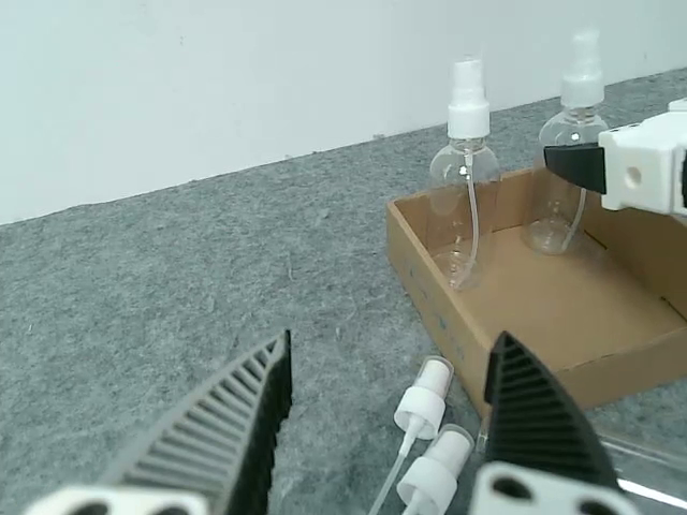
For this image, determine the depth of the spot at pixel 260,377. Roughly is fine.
11 cm
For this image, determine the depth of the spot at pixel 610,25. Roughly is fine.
50 cm
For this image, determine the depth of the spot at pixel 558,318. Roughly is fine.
28 cm
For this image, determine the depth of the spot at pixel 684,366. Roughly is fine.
24 cm
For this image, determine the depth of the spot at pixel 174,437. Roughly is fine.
9 cm
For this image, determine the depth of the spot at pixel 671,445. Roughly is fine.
22 cm
